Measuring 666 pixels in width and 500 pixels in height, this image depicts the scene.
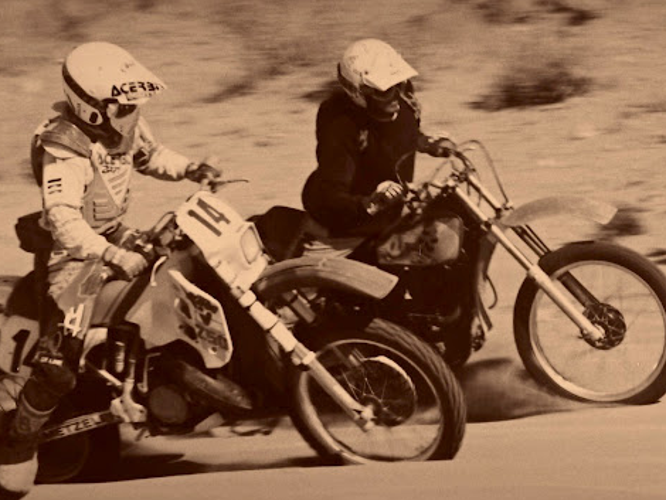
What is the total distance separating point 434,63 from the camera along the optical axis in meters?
25.2

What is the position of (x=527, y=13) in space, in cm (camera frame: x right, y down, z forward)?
(131, -160, 2600)

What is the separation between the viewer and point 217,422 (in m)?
14.1

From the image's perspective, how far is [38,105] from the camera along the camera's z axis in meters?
25.5

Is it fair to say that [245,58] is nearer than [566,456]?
No

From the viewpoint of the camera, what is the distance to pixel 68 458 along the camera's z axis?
14370 mm

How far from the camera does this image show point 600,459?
44.3ft

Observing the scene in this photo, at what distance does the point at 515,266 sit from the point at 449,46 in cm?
705

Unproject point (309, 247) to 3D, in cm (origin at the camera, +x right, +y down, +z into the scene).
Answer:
(-9, -1, 1453)

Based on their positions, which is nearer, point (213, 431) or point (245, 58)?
point (213, 431)

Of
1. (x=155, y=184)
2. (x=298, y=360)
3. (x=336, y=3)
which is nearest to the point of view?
(x=298, y=360)

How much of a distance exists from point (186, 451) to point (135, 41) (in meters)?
12.0

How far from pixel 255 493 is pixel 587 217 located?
1.80 m

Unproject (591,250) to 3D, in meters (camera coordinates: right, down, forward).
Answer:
(0.95, 0.00, 14.18)

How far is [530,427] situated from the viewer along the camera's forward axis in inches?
561

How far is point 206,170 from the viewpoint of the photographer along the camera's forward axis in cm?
1391

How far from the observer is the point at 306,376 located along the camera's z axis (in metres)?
13.7

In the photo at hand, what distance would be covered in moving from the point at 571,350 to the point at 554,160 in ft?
24.5

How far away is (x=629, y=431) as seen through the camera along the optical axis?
550 inches

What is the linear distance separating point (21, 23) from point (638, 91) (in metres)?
5.32

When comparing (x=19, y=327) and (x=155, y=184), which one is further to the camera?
(x=155, y=184)

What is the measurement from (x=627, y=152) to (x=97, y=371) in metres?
8.99

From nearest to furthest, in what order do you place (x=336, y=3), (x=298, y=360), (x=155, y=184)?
(x=298, y=360)
(x=155, y=184)
(x=336, y=3)
